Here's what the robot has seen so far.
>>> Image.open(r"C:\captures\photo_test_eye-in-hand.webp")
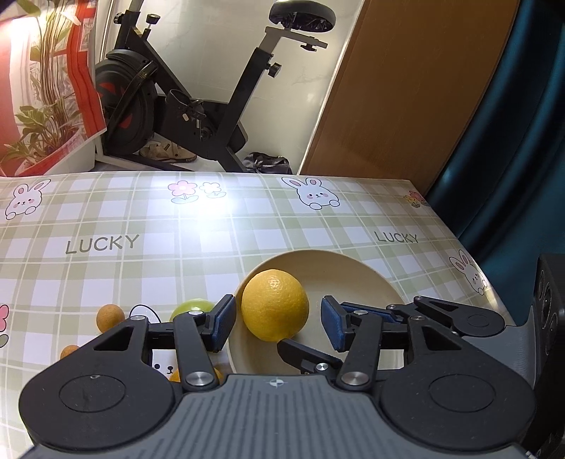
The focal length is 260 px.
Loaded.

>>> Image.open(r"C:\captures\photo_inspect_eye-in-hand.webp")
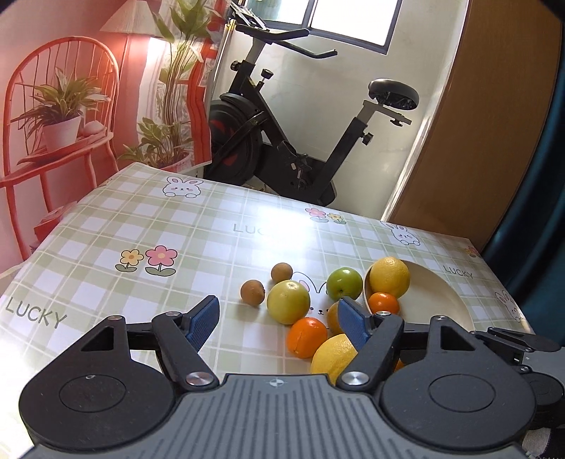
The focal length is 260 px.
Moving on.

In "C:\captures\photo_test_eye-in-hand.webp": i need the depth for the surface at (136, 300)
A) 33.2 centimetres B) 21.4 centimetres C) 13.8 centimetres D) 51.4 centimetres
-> B
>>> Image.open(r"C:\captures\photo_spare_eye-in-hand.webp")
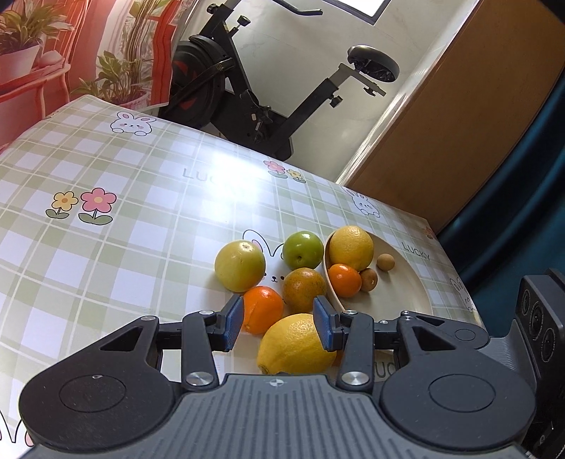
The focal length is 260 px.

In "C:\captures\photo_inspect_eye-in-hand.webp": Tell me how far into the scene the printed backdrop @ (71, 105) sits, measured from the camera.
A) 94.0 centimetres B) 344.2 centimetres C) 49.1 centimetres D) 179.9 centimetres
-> C
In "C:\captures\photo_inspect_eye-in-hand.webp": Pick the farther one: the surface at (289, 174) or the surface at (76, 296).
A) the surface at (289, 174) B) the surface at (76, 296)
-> A
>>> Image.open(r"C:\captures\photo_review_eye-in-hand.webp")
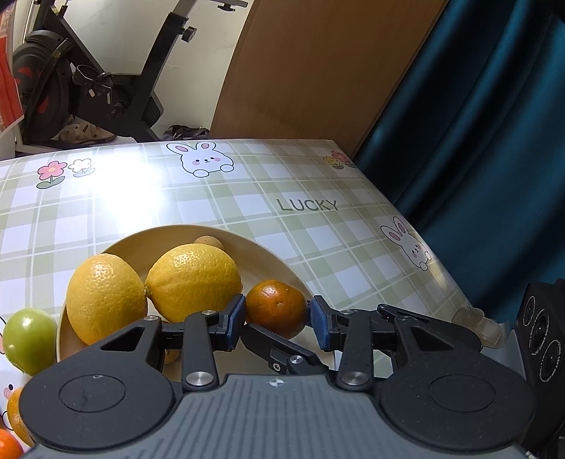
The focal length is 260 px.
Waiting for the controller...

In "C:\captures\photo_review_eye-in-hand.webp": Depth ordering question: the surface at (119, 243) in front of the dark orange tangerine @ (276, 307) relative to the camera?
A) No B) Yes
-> A
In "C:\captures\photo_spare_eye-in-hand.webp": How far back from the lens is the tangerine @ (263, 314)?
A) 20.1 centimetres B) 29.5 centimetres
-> A
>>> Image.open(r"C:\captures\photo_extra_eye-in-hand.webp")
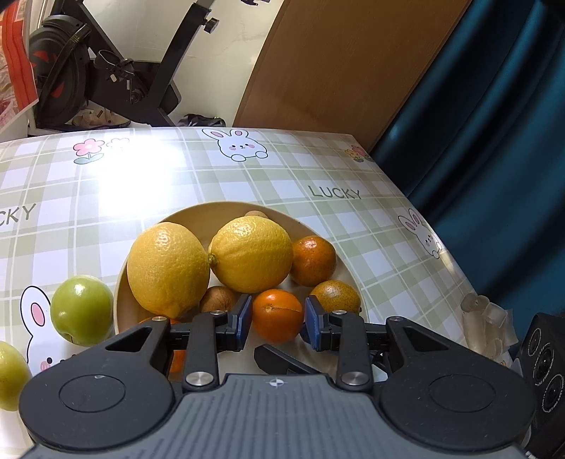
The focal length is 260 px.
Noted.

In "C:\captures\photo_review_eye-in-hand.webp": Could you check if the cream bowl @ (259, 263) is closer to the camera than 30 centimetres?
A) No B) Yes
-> B
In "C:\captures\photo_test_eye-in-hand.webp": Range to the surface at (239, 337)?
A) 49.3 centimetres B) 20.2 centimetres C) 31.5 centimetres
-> B
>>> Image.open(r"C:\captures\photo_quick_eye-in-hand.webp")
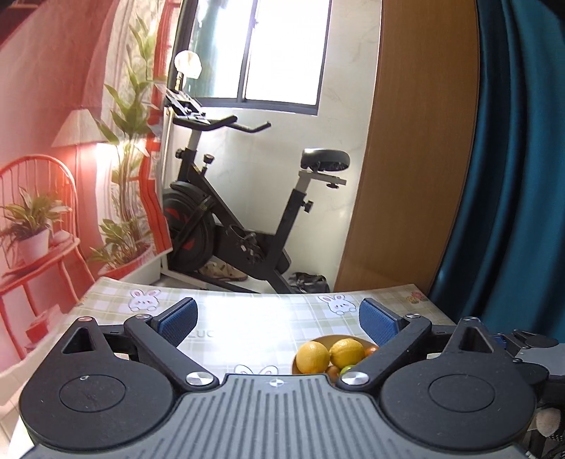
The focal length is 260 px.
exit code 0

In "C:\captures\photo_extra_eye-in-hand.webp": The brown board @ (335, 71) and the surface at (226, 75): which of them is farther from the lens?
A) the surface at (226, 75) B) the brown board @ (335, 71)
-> A
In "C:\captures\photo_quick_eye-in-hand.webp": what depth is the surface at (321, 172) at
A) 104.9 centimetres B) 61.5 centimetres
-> A
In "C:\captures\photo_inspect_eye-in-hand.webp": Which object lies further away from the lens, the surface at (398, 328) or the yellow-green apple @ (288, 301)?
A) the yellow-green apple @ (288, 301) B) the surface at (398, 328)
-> A
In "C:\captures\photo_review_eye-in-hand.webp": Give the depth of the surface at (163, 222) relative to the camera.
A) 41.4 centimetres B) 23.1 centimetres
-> B
